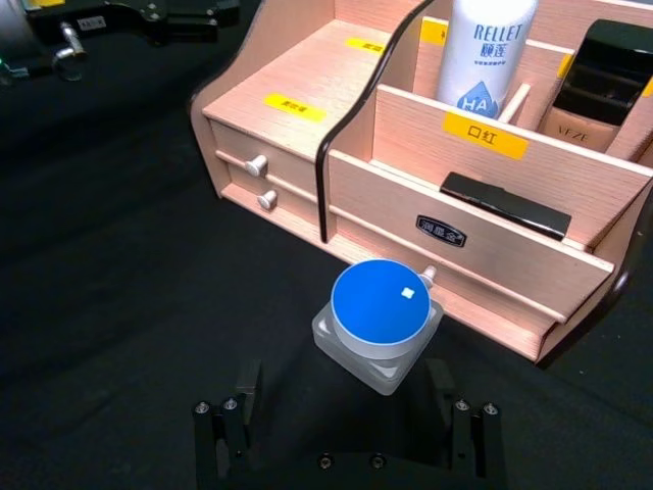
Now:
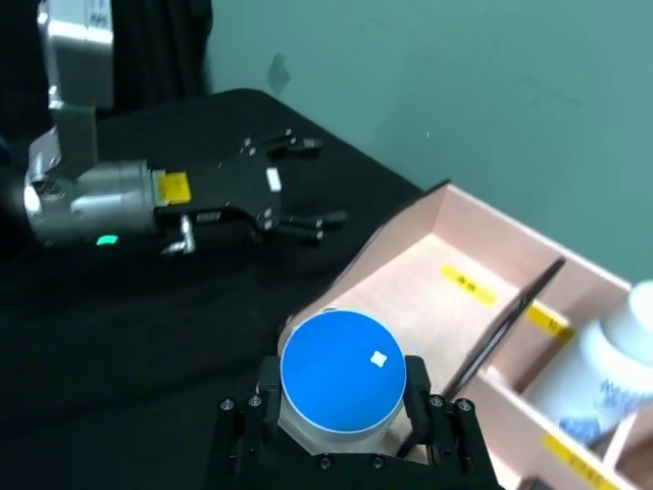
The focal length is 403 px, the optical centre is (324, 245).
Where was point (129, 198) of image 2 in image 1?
out of view
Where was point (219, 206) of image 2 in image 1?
[99, 5]
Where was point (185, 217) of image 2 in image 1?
[65, 24]
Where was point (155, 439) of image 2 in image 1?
[109, 254]
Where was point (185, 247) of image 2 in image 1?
[73, 51]
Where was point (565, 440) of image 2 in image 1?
[459, 111]
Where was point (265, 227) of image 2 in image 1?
[152, 19]
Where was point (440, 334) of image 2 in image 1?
[348, 85]
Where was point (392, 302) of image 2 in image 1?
[300, 73]
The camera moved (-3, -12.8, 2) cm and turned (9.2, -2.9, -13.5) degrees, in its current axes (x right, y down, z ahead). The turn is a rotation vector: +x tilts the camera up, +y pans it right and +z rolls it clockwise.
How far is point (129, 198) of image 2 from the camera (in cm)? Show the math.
Same point in image 1: out of view, so can't triangulate
Depth ≈ 27.6 cm
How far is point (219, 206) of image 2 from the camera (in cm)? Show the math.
Same point in image 1: (99, 5)
Lens distortion: small
Corrected for the turn = (99, 5) rotated by (-9.2, 2.9, 13.5) degrees = (190, 52)
Disparity in y = 52 − 206 = -154 px
Pixels from centre = 52 − 245 = -193 px
Depth = (focal length × move down − pixels from centre × move ahead) / disparity = (403 × (-12.8) − (-193) × 2) / (-154) = (-5158.4 − (-386)) / (-154) = -4772.4 / (-154) = 31.0 cm
